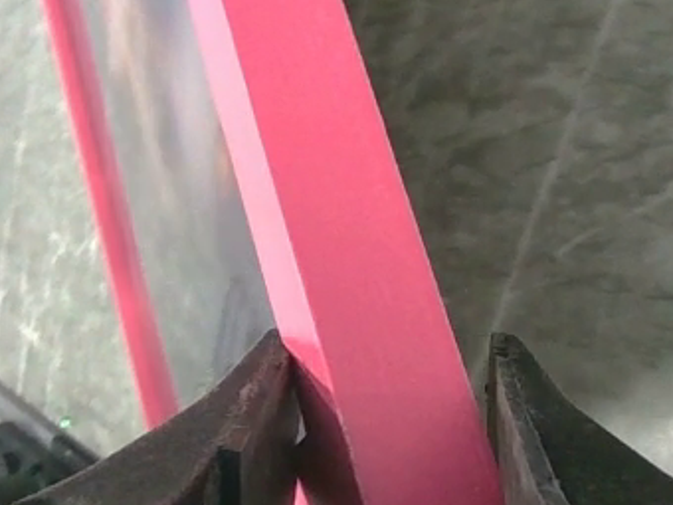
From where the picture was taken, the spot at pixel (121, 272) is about 43 cm away.
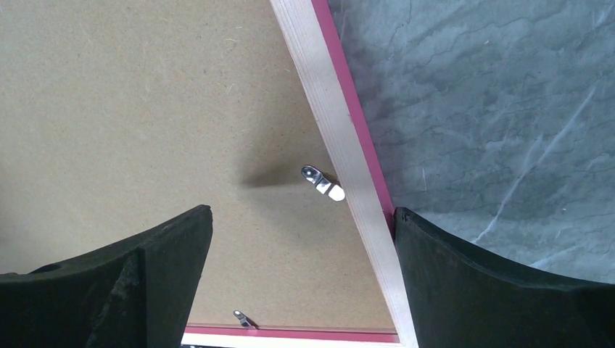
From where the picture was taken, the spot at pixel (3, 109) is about 21 cm away.
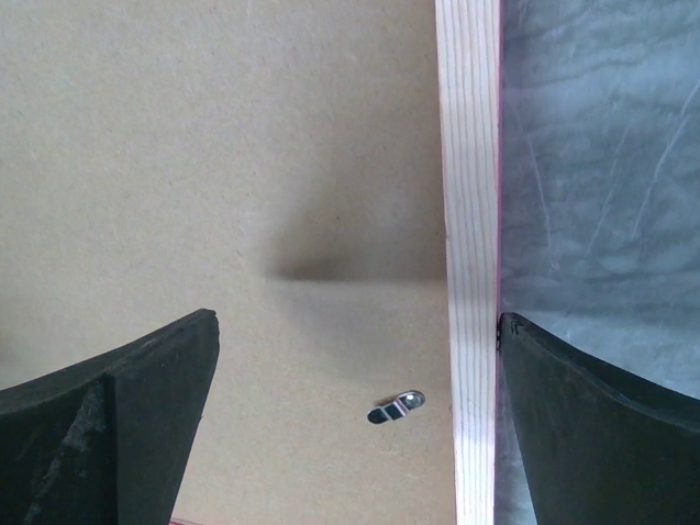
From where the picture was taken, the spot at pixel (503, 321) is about 14 cm away.
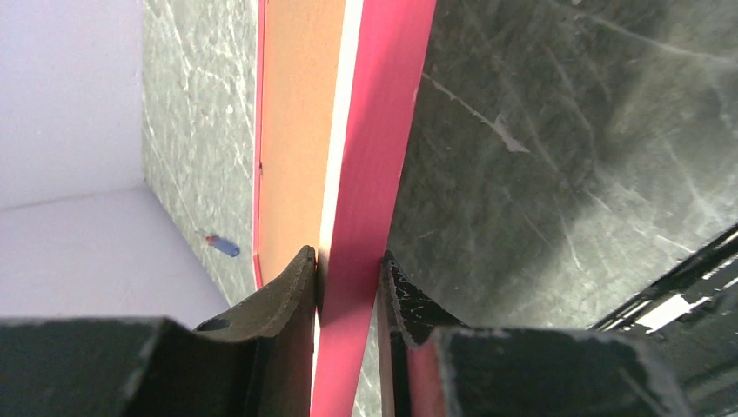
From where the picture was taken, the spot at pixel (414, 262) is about 33 cm away.
